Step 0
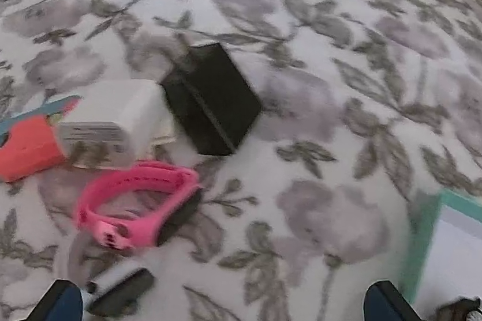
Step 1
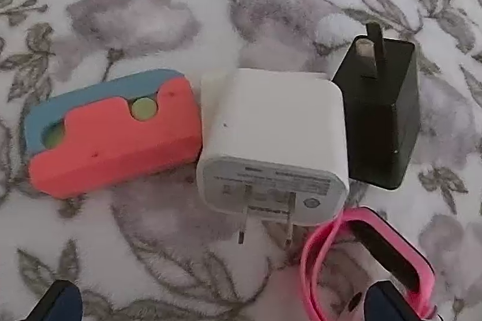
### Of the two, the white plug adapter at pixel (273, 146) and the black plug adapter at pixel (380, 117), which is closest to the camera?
the white plug adapter

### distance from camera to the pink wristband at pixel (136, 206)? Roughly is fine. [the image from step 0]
20 cm

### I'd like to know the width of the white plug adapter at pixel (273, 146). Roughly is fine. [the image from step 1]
4 cm

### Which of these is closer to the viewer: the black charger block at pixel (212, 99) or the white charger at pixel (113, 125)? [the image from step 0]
the white charger

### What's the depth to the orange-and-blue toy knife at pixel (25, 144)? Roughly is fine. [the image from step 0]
19 cm

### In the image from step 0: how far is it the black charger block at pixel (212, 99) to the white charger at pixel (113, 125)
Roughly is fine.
6 cm

